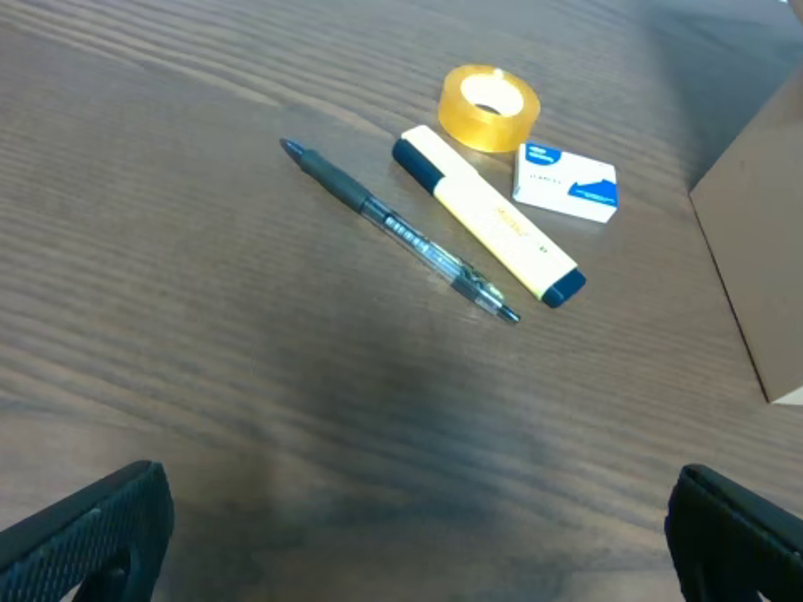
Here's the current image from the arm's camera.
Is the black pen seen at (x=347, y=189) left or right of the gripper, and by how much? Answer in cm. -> left by 3 centimetres
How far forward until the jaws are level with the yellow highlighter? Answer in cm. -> 17 centimetres
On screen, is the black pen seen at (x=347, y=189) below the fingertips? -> no
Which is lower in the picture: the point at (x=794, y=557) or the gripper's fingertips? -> the point at (x=794, y=557)
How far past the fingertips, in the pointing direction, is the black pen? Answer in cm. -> 18 centimetres
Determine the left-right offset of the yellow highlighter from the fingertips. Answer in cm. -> right by 4 centimetres
